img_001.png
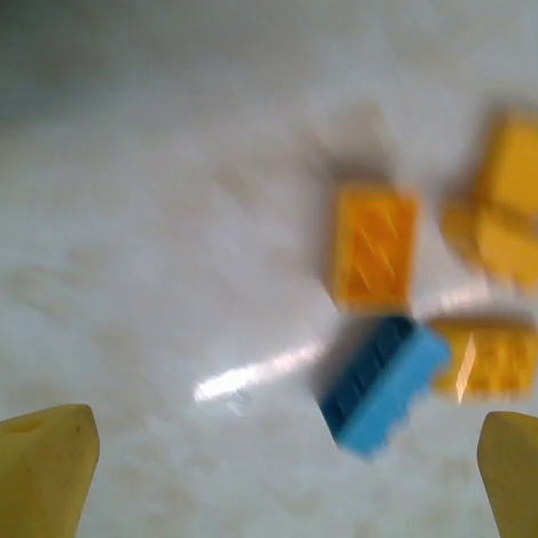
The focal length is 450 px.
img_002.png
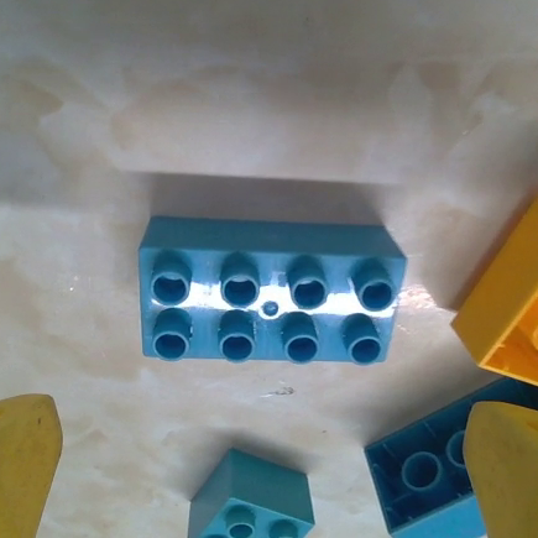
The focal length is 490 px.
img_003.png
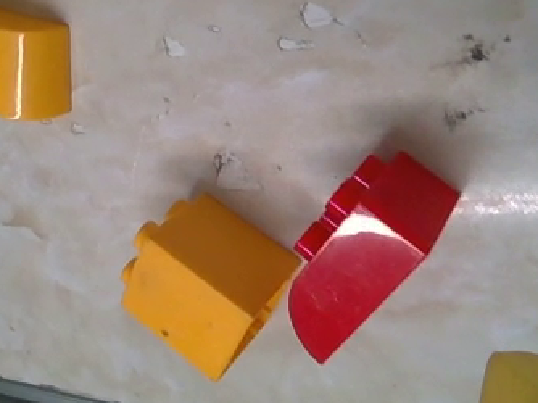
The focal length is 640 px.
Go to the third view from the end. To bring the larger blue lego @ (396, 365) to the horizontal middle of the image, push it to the left.
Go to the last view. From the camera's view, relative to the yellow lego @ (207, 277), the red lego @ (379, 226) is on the right.
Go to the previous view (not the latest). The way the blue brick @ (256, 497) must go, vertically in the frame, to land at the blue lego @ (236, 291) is up.
